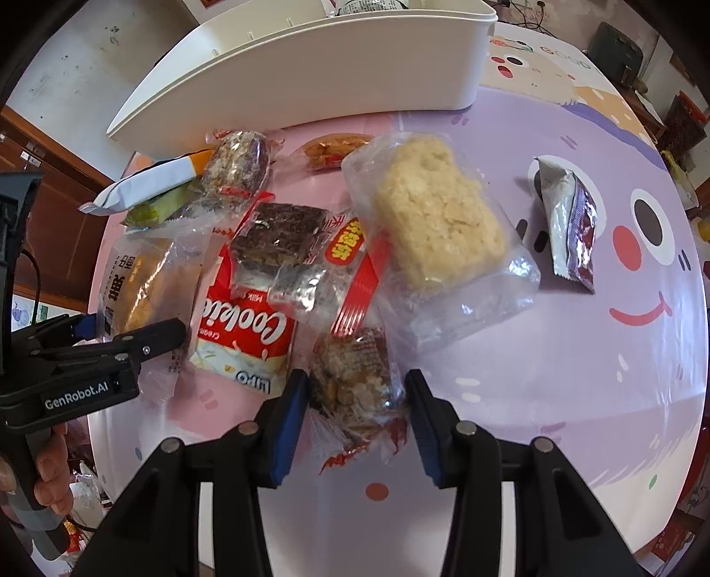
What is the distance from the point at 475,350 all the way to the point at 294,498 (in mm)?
130

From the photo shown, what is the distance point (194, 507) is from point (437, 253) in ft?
0.388

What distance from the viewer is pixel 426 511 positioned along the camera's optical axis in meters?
0.111

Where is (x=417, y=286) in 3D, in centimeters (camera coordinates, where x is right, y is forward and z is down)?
(2.4, 10.2, -0.7)

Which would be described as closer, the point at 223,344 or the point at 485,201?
the point at 485,201

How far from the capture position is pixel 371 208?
0.114 meters

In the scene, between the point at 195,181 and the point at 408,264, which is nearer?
the point at 408,264

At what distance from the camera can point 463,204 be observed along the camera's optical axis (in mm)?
101

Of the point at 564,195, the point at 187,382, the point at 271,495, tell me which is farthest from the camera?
the point at 187,382

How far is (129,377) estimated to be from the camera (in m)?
0.084

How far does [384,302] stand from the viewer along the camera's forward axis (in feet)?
0.354

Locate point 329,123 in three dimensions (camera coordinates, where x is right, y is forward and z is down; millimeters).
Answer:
(-20, 167, -134)

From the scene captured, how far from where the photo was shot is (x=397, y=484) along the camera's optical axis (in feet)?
0.387

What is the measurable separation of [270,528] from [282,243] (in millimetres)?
173

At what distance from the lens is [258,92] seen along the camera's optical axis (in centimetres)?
13.0

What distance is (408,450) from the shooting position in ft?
0.396

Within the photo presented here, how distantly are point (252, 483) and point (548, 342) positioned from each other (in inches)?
5.65

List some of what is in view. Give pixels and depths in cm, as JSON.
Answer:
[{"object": "white bin", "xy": [310, 75], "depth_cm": 12.0}, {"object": "nut bar", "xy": [355, 377], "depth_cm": 9.7}]
